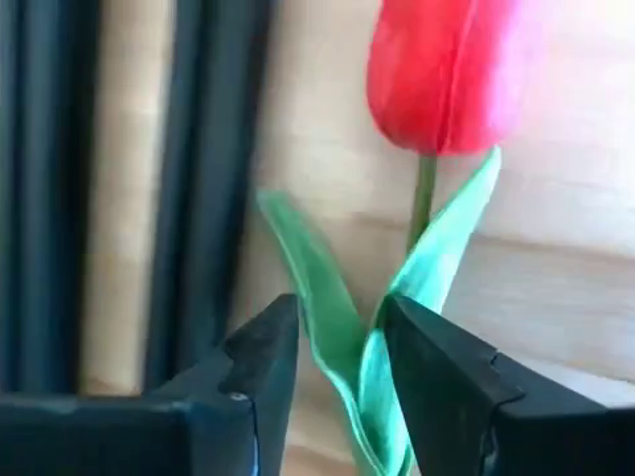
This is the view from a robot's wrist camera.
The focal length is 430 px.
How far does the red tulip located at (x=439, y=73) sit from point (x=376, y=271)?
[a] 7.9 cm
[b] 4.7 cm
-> b
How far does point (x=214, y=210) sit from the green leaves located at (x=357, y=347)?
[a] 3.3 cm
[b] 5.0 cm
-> b
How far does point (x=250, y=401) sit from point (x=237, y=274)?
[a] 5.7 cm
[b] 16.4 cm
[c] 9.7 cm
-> a
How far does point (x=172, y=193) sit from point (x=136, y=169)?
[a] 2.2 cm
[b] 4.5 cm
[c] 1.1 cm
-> a
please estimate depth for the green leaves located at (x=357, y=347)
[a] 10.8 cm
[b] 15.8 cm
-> a
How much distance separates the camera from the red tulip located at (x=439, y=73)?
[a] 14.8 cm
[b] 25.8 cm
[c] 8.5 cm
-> c
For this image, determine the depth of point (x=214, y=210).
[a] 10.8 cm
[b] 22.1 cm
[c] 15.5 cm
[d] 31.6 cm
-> a
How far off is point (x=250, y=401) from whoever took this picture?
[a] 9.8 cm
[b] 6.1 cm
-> b
